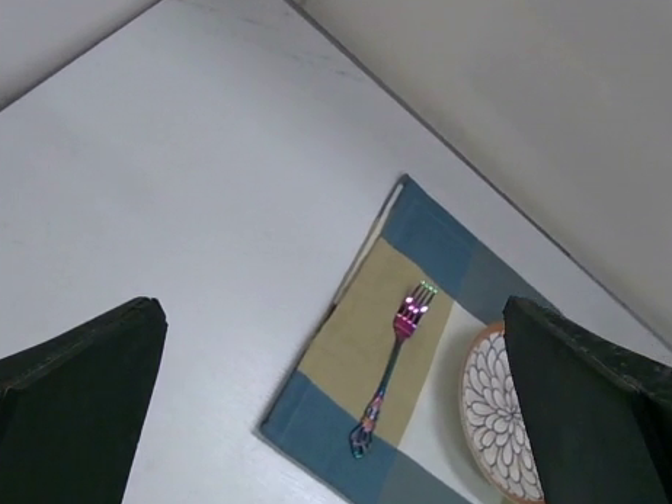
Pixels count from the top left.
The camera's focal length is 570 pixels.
### checking depth order, the spot at <447, 359> or the spot at <28, 269> nearer the camera?
[A] the spot at <447, 359>
[B] the spot at <28, 269>
B

### Is it the case that the spot at <412, 456> lies farther from the camera than the spot at <476, 68>?
[A] Yes
[B] No
B

### what depth is the spot at <3, 74> at
[A] 49.0 cm
[B] 23.0 cm
A

### Looking at this photo, what's the depth of the spot at <202, 333>?
[A] 50.8 cm
[B] 28.7 cm
A

### Give me the depth of the spot at <188, 50>.
[A] 350.0 cm
[B] 62.1 cm
[C] 196.7 cm
[D] 110.5 cm
B

